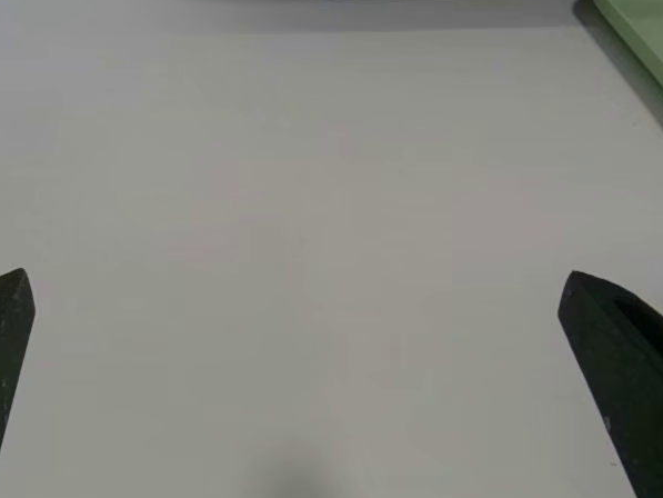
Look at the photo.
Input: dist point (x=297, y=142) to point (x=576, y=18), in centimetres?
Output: 21.0 centimetres.
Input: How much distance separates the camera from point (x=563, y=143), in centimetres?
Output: 33.6 centimetres.
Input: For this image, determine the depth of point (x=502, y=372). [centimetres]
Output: 23.1 centimetres.
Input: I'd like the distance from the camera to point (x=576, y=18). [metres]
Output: 0.442 metres.
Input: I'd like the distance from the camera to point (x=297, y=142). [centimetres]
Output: 32.8 centimetres.
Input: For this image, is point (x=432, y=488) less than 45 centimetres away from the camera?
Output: Yes.
